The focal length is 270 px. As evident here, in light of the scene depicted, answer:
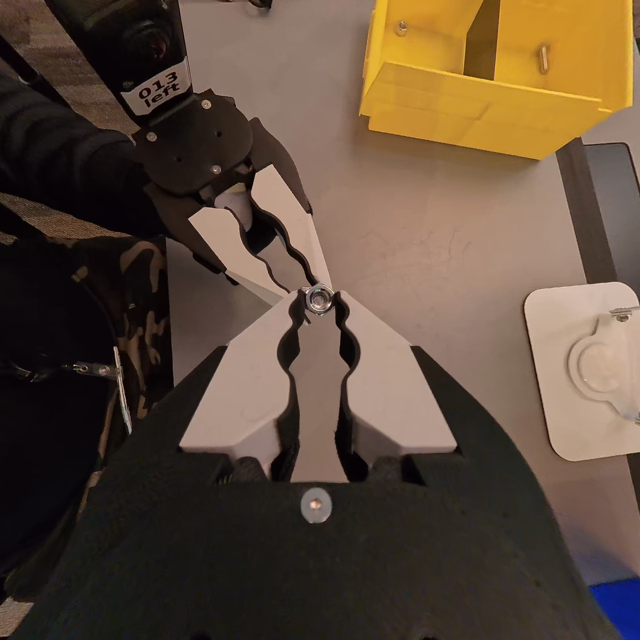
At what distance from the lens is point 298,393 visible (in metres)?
0.340

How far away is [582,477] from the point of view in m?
0.348

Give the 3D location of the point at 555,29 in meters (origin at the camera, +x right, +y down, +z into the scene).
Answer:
(0.344, -0.424, 0.392)

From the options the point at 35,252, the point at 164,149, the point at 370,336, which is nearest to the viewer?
the point at 370,336

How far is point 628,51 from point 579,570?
0.619 meters

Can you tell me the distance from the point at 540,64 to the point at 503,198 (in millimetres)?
236

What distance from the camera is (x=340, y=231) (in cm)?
37.1

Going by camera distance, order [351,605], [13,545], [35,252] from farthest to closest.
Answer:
1. [35,252]
2. [13,545]
3. [351,605]

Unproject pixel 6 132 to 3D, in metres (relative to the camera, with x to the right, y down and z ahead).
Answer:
(-0.275, -0.165, 0.235)

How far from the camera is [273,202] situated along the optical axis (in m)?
0.179

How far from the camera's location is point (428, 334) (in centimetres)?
36.0

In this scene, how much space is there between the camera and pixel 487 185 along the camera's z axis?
0.392 metres

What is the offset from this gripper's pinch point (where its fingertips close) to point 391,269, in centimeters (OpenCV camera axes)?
(9.8, -5.5, 21.6)

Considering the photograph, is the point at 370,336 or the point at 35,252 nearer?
the point at 370,336

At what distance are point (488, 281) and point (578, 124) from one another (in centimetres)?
20.9

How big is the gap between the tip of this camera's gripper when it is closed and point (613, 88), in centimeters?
46.1

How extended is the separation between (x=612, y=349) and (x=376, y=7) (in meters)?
0.557

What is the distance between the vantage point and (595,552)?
33.7 cm

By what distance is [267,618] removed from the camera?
38 mm

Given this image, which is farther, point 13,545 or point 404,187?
point 404,187

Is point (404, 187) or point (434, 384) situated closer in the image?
point (434, 384)

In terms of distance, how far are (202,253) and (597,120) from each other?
18.75 inches

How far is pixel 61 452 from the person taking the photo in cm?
26.5

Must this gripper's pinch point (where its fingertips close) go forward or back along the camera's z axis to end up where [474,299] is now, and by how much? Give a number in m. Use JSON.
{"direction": "forward", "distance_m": 0.217}

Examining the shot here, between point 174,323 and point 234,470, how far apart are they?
32.6 centimetres

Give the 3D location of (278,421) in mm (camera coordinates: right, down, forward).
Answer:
(-11, 26, 69)

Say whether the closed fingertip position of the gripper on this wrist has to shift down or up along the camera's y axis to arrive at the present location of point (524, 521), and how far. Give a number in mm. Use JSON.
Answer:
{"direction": "down", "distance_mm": 53}
